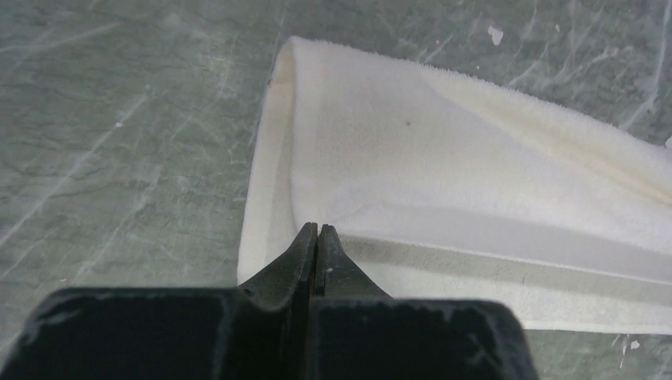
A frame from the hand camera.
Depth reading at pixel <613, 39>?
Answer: 0.257 meters
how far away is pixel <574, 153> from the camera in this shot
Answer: 0.234 meters
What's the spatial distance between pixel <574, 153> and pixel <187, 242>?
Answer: 0.257 meters
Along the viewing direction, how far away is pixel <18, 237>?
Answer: 0.170 meters
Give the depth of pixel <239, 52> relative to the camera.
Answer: 0.194 meters
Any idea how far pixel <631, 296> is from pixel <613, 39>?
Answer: 0.195 meters
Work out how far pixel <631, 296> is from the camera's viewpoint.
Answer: 0.254 meters
